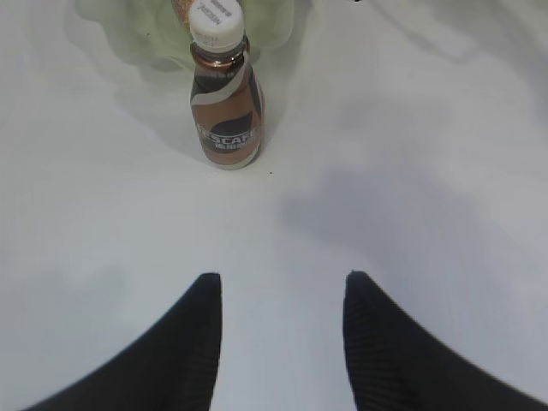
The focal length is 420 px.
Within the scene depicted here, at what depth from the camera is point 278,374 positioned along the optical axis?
1.061 feet

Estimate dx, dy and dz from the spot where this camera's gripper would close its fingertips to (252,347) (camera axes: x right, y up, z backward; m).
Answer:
(-0.020, -0.089, -0.209)

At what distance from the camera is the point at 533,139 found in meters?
0.403

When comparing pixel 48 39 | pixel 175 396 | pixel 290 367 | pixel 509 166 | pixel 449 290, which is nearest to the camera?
pixel 175 396

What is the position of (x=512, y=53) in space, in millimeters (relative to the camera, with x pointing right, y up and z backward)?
(246, 143, -440)

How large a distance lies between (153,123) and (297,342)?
0.775ft

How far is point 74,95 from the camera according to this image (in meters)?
0.409

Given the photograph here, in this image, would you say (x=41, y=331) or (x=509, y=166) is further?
(x=509, y=166)

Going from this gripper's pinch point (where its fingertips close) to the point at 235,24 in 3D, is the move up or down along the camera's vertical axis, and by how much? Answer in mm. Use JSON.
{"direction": "up", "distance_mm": 128}

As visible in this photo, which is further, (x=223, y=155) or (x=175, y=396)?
(x=223, y=155)

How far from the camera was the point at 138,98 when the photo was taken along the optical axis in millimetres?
409

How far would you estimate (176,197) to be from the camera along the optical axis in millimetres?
373

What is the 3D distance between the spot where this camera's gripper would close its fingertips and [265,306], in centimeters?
22.9

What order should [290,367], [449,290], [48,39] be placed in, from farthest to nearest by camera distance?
[48,39] → [449,290] → [290,367]

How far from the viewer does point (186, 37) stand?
0.431 metres

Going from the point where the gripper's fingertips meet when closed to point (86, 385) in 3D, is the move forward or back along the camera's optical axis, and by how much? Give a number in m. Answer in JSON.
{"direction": "back", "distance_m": 0.053}

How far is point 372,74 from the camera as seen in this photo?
0.427 metres

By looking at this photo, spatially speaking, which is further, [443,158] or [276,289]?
[443,158]

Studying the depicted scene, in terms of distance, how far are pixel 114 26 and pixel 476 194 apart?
1.203 ft

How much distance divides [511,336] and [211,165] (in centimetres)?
28.6

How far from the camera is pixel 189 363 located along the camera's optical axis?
0.082m

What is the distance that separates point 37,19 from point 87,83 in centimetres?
10.1

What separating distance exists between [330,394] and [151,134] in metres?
0.271

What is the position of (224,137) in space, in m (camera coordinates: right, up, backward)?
(-0.039, 0.042, -0.323)

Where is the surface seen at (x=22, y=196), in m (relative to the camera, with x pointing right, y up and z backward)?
(-0.220, -0.004, -0.370)

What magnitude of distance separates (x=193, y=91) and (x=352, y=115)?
0.563 feet

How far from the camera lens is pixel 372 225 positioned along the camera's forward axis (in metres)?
0.368
